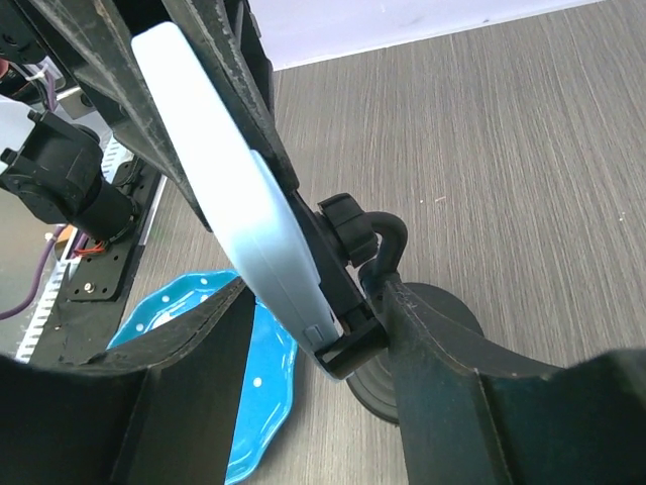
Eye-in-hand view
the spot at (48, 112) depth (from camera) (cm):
37.1
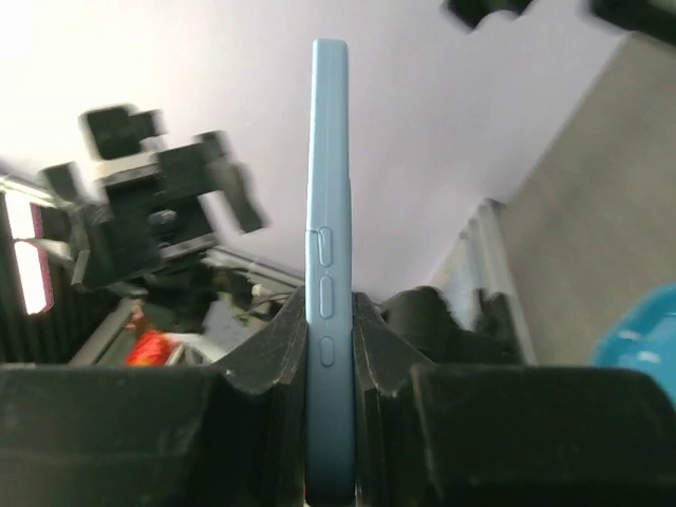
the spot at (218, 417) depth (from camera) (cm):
4.0
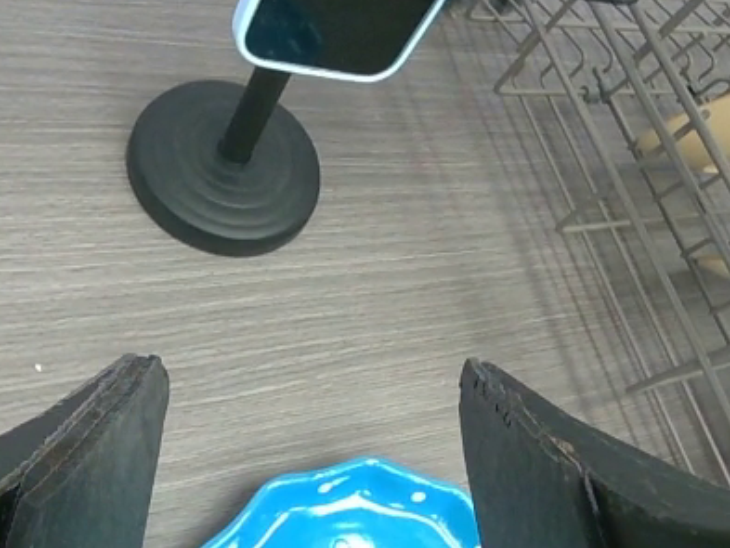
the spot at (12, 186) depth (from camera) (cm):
36.2
